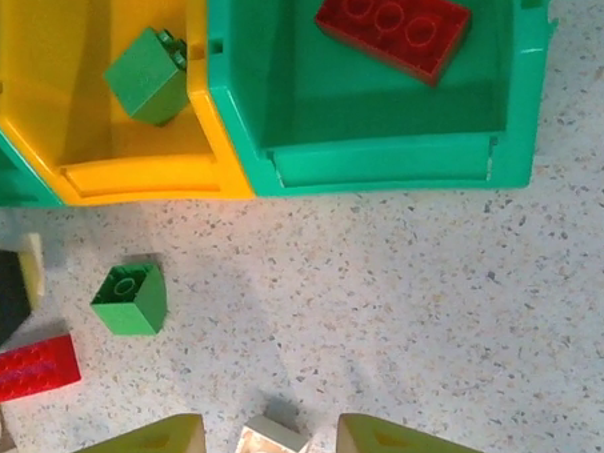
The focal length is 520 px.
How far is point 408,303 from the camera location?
261mm

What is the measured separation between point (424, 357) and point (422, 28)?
154 mm

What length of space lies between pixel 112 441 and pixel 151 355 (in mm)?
247

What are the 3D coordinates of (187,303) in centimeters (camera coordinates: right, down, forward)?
(-6.8, 4.5, 30.2)

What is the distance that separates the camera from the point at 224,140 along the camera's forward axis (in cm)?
22.9

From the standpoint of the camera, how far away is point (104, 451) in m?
0.072

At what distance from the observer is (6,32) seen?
0.819ft

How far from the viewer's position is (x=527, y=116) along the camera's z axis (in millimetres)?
195

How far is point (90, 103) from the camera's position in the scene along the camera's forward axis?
0.989 ft

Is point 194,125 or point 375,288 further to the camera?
point 194,125

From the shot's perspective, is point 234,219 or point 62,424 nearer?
point 234,219

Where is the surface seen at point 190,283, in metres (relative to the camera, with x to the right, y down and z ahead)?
(-0.066, 0.033, 0.302)

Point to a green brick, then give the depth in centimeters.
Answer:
(150, 75), 27.1 centimeters

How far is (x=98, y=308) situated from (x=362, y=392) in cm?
15.3

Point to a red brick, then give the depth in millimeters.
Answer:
[394, 15], 247 millimeters

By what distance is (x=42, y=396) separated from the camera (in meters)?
0.338

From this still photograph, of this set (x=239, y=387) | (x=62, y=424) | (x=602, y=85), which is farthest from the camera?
(x=62, y=424)

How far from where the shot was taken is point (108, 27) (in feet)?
1.037

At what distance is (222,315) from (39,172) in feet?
0.418
